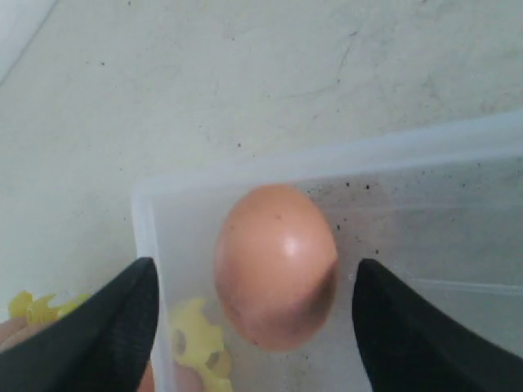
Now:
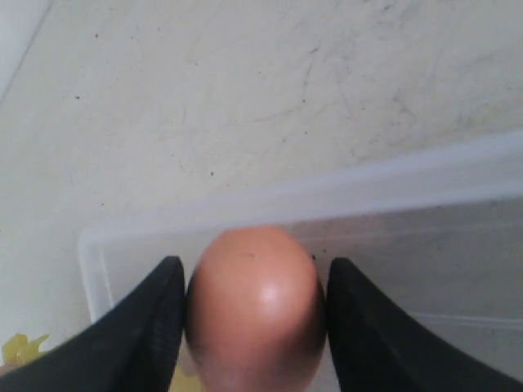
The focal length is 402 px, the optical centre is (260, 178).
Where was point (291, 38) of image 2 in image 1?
[331, 22]
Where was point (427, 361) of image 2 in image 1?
on the gripper
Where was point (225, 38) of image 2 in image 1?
[264, 17]
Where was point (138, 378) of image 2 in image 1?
on the gripper
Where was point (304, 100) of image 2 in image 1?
[338, 80]
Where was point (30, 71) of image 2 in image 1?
[51, 34]
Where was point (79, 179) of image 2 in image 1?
[97, 143]
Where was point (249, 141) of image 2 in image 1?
[280, 115]
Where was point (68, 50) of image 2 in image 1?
[95, 16]
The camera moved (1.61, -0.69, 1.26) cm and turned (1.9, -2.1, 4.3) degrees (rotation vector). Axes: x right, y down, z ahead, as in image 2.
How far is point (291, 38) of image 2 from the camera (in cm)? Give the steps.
In image 1: (331, 22)
Lens distortion: small
With the camera's turn undone = (331, 22) rotated by (-1.9, 2.1, -4.3) degrees = (334, 31)
Parallax in x = 334 − 291 = 43 px
Pixels from centre = 334 − 260 = 74 px
Depth = (focal length × move right − pixels from centre × move ahead) ÷ parallax = (402 × 1.61 − 74 × 1.26) ÷ 43 = (647.22 − 93.24) ÷ 43 = 553.98 ÷ 43 = 12.9 cm
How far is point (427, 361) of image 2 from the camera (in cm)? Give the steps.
In image 1: it moves with the camera, so can't triangulate
Depth by eye ≈ 6.9 cm
